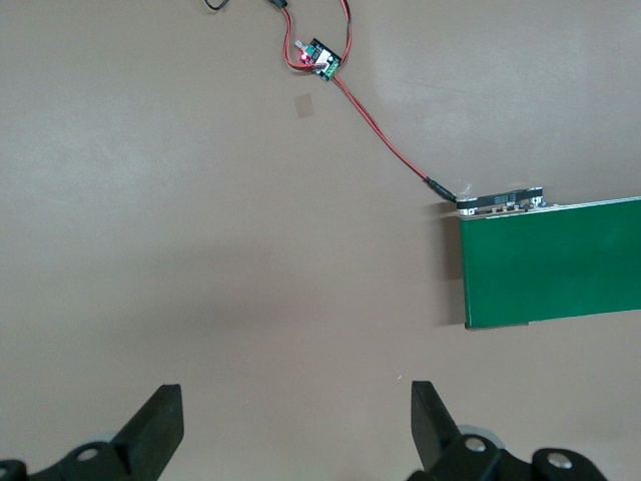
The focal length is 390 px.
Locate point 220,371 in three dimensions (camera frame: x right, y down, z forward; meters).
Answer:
(-0.166, 0.204, 0.625)

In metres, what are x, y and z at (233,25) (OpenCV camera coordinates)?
(-0.121, -0.297, 0.521)

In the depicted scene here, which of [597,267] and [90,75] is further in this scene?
[90,75]

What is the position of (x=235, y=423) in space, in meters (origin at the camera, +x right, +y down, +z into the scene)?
(-0.146, 0.297, 0.643)

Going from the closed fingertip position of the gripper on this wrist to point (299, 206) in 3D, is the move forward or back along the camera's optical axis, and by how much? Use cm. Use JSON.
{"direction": "forward", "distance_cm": 40.5}

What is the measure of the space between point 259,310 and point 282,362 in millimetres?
93

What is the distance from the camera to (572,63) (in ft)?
1.692

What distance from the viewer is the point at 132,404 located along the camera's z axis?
2.110 ft

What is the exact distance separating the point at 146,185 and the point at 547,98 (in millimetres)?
580

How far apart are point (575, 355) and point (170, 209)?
658 millimetres

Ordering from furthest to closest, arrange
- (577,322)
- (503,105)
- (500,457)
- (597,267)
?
1. (577,322)
2. (503,105)
3. (597,267)
4. (500,457)

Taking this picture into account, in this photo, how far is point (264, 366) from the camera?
2.036ft

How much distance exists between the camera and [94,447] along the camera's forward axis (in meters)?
0.106

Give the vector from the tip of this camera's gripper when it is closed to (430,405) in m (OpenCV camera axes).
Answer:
(0.046, -0.009, -0.036)

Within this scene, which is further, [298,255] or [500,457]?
[298,255]

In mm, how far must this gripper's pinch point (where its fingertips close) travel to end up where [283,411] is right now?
519

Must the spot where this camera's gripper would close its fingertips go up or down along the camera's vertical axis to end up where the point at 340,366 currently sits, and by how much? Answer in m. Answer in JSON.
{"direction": "down", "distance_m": 0.130}

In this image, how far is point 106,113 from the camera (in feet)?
1.806

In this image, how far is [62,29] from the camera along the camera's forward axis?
52.8 cm

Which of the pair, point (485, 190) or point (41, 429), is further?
point (41, 429)

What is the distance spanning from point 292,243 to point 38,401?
1.686ft

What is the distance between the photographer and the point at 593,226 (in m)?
0.489

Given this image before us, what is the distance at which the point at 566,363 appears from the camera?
1.971 ft

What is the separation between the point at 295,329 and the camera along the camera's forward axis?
607 mm

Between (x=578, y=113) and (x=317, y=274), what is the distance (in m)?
0.427

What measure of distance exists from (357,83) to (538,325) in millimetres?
450

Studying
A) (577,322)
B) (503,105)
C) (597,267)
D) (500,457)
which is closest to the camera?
(500,457)
